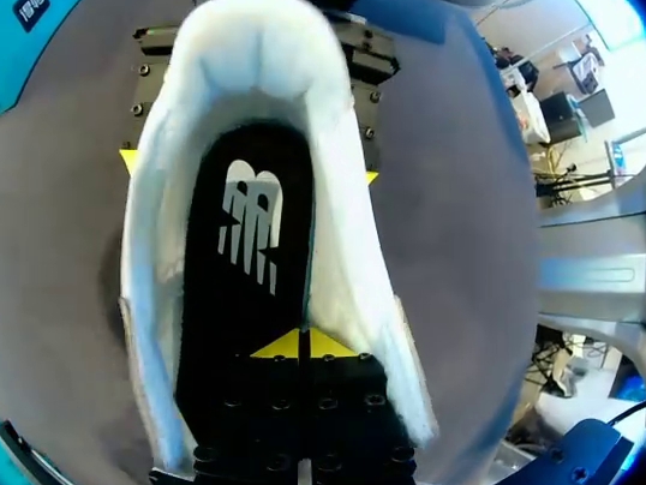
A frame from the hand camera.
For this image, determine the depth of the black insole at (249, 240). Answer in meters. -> About 0.110 m.
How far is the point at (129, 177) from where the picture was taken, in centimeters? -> About 12.6 cm.
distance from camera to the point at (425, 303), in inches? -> About 7.3 in.
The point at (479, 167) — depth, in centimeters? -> About 21.7 cm.
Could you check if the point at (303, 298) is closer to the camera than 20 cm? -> Yes.
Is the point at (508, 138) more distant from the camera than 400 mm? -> No.
